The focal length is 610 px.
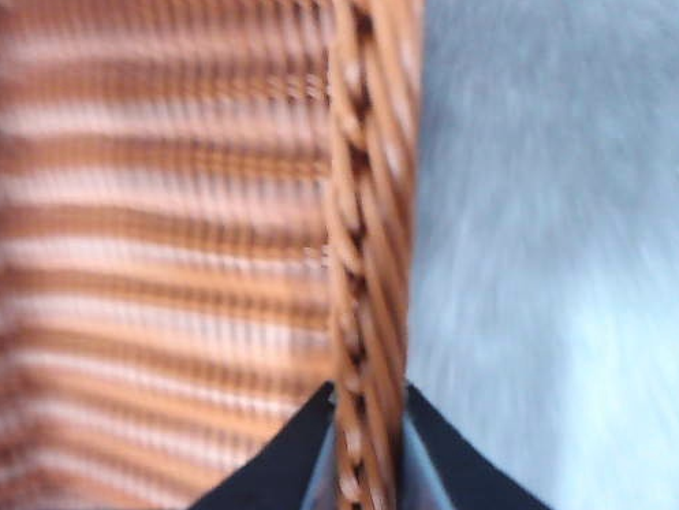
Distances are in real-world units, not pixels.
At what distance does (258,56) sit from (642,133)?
0.102 meters

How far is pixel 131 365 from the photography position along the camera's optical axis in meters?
0.213

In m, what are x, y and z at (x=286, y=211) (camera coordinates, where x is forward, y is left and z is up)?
(0.178, 0.015, 0.012)

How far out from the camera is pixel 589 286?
0.163 metres

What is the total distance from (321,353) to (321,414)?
0.068 meters

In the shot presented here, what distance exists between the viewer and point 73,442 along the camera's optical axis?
0.231 metres

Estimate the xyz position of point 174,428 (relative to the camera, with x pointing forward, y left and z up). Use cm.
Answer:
(21.0, 5.6, -5.9)

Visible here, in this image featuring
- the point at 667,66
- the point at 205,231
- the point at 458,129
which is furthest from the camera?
the point at 205,231

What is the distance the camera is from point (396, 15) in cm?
10.2

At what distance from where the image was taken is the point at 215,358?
0.197 meters

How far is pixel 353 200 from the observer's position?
110 mm

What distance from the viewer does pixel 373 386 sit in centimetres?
11.4

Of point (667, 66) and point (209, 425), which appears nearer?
point (667, 66)

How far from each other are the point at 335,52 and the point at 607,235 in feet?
0.303

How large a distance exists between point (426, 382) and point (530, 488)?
4.5 cm

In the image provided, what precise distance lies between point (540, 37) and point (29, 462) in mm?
224

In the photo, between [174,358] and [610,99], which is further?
[174,358]

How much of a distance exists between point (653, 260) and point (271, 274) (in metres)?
0.105

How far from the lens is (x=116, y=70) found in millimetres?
192

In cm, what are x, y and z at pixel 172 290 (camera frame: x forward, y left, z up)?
(19.9, 5.3, -1.1)

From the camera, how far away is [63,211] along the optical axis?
212mm

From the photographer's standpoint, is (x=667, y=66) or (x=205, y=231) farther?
(x=205, y=231)

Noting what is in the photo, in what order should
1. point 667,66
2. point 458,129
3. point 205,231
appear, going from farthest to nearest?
point 205,231 > point 458,129 > point 667,66
